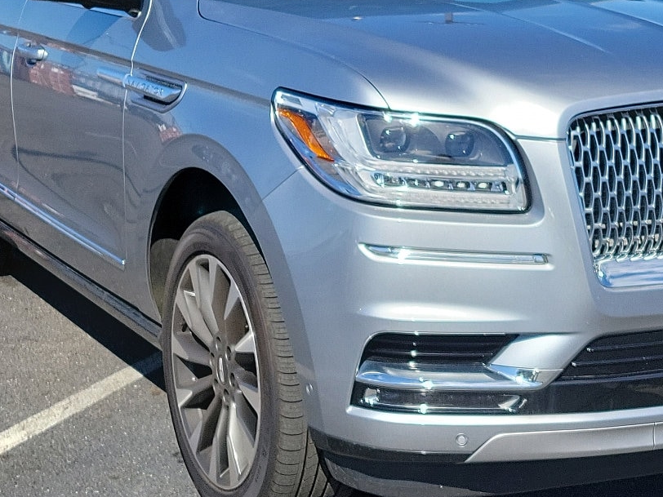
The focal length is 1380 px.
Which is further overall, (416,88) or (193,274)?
(193,274)

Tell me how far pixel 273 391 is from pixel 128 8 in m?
1.42

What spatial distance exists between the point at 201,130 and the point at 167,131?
217 mm

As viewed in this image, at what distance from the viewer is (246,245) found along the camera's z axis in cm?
337

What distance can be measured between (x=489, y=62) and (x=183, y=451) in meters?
1.50

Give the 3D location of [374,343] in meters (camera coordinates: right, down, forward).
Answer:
(0.09, 0.21, 3.03)

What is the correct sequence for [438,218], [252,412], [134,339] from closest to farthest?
[438,218] → [252,412] → [134,339]

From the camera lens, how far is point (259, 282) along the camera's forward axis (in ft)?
10.9

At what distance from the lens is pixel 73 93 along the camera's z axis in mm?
4408

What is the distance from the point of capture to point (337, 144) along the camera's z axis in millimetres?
3075

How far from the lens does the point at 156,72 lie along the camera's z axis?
12.6ft

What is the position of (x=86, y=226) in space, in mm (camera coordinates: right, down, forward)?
(-783, -72, 4478)

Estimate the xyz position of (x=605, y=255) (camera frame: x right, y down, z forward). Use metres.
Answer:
(0.60, 0.02, 3.04)

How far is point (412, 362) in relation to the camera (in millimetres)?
3025

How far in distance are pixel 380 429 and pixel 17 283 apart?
3808 millimetres

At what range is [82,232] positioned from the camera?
4543mm

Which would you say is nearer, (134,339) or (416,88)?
(416,88)

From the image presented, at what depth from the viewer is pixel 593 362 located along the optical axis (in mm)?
3019

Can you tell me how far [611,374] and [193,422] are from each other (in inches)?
51.5

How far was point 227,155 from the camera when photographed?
339 cm

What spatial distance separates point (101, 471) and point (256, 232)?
1.22m

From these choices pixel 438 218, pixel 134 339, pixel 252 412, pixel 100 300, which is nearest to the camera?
pixel 438 218

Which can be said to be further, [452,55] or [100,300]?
[100,300]
